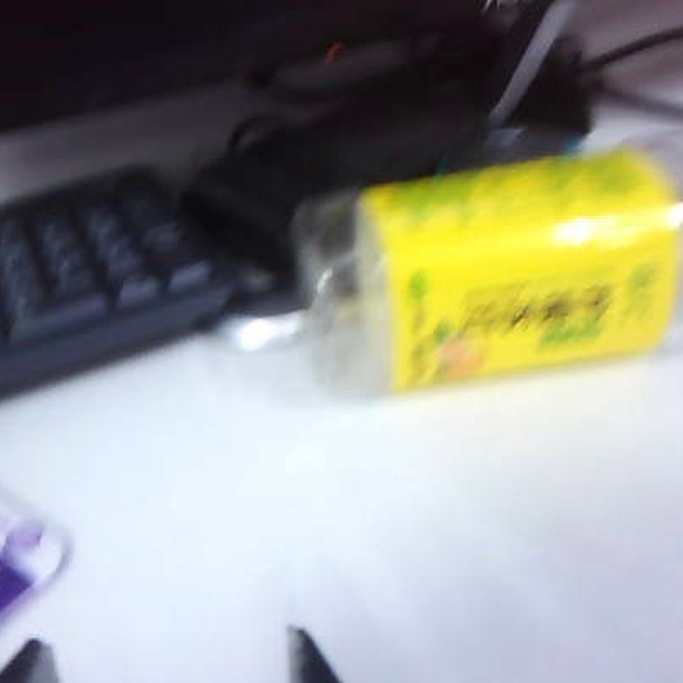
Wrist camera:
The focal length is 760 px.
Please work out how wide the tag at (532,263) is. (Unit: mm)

85 mm, roughly.

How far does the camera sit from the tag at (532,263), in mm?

Its depth is about 217 mm.

